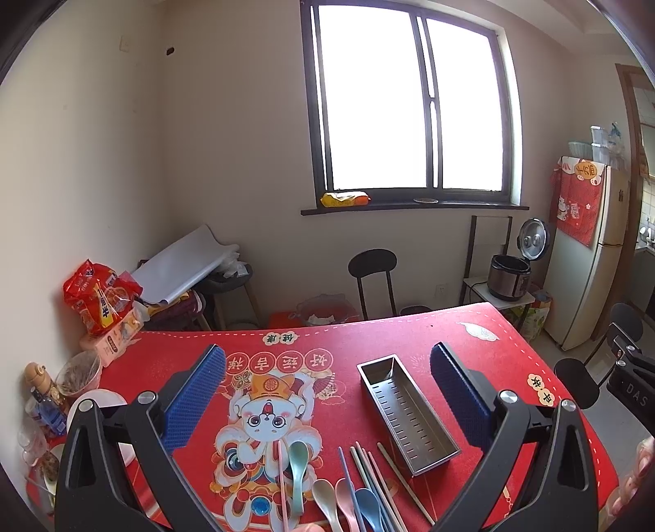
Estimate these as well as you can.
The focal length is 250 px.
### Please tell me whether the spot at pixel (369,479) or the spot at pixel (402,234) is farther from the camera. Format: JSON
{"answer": "spot at pixel (402,234)"}

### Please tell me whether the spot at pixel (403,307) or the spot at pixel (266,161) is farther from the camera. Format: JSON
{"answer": "spot at pixel (403,307)"}

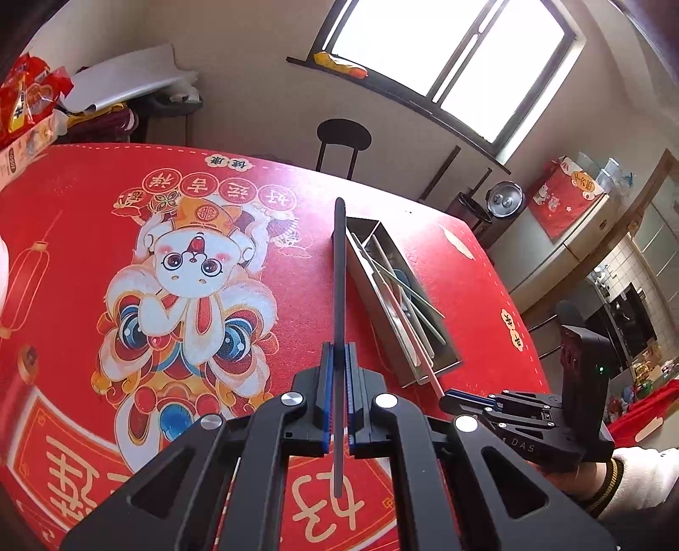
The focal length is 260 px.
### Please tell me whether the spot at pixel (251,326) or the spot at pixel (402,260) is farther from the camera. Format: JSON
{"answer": "spot at pixel (402,260)"}

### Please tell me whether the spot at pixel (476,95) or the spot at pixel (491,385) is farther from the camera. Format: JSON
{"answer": "spot at pixel (476,95)"}

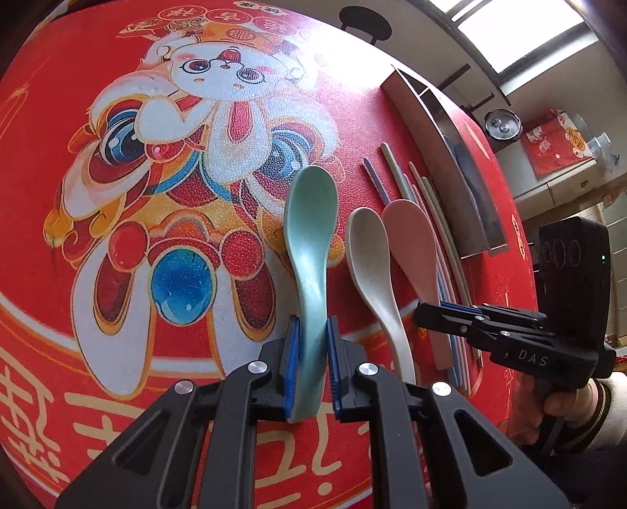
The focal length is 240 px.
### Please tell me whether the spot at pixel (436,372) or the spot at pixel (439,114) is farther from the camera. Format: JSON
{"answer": "spot at pixel (439,114)"}

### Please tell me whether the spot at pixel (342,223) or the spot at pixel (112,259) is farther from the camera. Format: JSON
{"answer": "spot at pixel (342,223)"}

